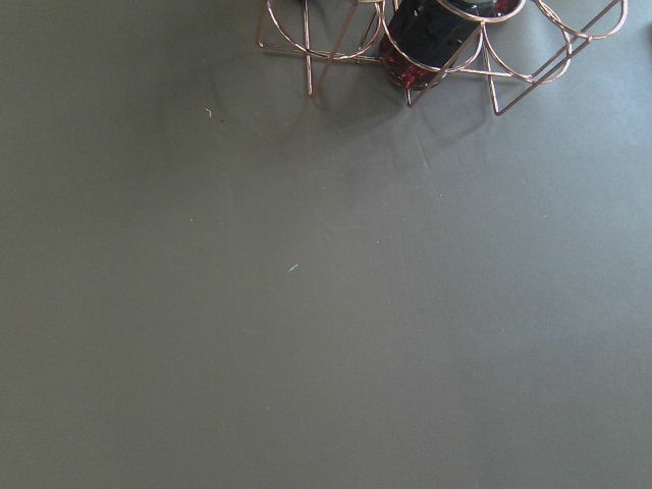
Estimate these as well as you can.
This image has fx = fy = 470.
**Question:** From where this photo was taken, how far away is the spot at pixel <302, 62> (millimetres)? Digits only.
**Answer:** 403

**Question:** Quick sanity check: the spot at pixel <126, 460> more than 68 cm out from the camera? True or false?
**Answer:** false

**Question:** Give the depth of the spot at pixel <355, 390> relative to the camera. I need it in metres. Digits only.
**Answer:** 0.35

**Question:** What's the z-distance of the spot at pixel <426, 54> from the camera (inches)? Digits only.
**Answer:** 15

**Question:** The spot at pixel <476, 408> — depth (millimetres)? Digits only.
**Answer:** 373

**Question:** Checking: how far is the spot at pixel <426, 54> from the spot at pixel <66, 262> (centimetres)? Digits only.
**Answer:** 31

